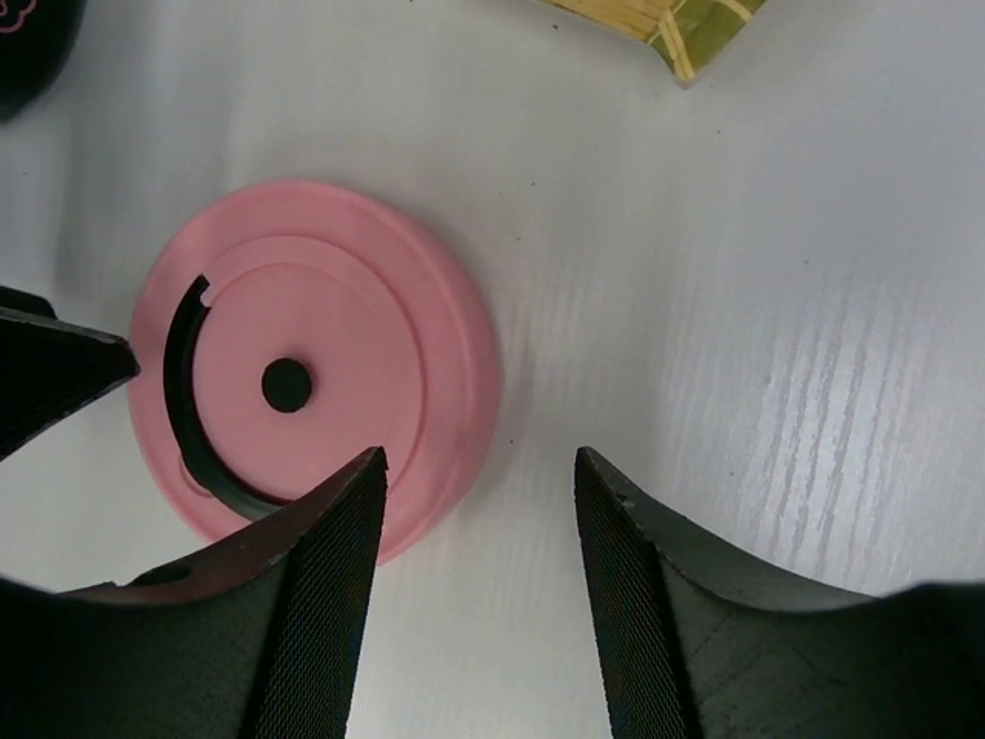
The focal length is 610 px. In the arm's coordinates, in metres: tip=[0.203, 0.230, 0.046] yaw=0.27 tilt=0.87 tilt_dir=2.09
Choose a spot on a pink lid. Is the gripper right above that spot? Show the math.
Pink lid: at (340, 339)
Spot straight below the gripper: (511, 437)
Error right in the picture ≈ -0.048 m
Error up in the picture ≈ 0.030 m
Picture right, in the arm's axes = (cos(yaw), sin(yaw)) = (cos(0.27), sin(0.27)) = (0.964, 0.267)
Picture up, in the arm's axes = (-sin(yaw), cos(yaw)) = (-0.267, 0.964)
Move = error right × picture right + error up × picture up = -0.048 × (0.964, 0.267) + 0.030 × (-0.267, 0.964) = (-0.054, 0.016) m
Target = tip + move = (0.203, 0.230) + (-0.054, 0.016) = (0.149, 0.246) m
Distance to move = √((-0.054)² + 0.016²) = 0.056 m
Lined up (within 0.02 m)? 0.056 ≥ 0.02, so no
